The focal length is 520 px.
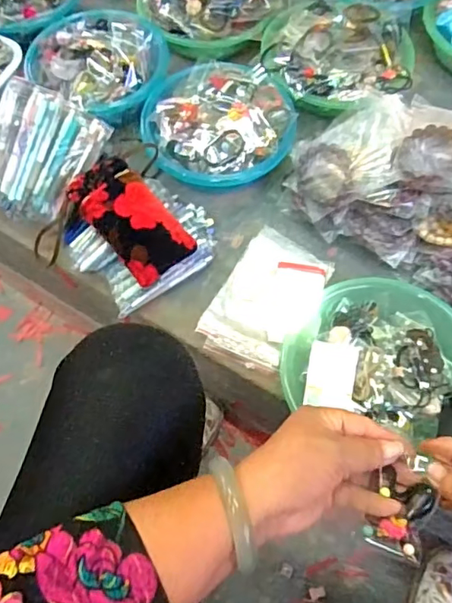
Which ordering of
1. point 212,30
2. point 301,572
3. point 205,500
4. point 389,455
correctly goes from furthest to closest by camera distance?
point 212,30, point 301,572, point 389,455, point 205,500

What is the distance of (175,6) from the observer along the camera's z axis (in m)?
0.845

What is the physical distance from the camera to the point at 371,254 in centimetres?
74.4

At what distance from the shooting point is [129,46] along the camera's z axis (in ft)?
2.670

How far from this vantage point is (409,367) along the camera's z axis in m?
0.631

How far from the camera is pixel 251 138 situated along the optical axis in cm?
74.8

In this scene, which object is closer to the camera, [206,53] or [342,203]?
[342,203]

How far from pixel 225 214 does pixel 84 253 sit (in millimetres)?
223

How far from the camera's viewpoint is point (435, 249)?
0.710 meters

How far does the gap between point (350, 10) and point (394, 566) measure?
840mm

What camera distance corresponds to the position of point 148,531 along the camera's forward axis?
0.323 meters

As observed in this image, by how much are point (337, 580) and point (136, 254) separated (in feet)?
1.772

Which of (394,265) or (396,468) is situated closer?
(396,468)

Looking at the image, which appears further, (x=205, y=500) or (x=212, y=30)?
(x=212, y=30)

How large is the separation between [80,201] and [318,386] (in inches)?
15.40

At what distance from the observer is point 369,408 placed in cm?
60.7

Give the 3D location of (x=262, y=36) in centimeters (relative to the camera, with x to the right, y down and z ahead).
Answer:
(5.9, -43.2, 85.3)

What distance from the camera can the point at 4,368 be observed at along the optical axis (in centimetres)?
87.5

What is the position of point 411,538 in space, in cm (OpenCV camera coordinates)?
(13.0, 16.7, 37.1)

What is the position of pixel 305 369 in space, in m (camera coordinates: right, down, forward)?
(0.094, 0.081, 0.628)

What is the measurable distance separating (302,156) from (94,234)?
31.4cm

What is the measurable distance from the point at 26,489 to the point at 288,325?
0.418 metres

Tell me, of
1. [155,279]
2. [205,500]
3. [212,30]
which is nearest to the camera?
[205,500]
